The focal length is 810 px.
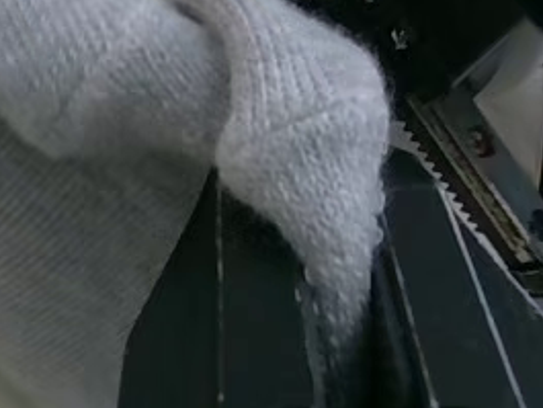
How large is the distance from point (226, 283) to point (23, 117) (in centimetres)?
3.3

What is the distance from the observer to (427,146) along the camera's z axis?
156 millimetres

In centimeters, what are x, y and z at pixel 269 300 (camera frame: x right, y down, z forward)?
(0.0, 0.7, 6.3)

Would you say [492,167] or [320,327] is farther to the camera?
[492,167]

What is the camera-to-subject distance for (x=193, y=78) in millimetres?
73

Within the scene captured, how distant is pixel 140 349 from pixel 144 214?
0.100ft

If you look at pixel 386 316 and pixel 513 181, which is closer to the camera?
pixel 386 316

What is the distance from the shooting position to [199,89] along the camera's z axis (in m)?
0.073

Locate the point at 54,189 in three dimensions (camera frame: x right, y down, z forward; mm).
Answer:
(-25, -2, 93)

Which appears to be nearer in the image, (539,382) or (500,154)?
(539,382)

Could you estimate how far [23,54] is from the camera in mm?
78

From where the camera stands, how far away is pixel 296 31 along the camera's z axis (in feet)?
0.236

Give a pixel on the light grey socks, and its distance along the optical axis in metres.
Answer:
[33, 197], 0.095 metres

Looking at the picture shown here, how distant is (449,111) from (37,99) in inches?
3.74

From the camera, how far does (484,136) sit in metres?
0.156

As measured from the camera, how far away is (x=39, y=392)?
11.8 centimetres

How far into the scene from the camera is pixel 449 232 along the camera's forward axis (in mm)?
71

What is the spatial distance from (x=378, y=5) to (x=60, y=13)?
8.8cm
